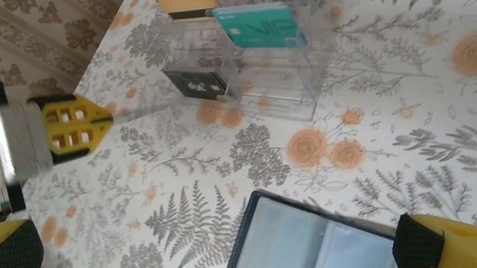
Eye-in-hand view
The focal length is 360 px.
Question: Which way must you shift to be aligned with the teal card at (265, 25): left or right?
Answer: Right.

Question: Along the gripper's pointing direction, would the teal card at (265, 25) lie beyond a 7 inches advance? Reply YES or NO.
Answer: YES.

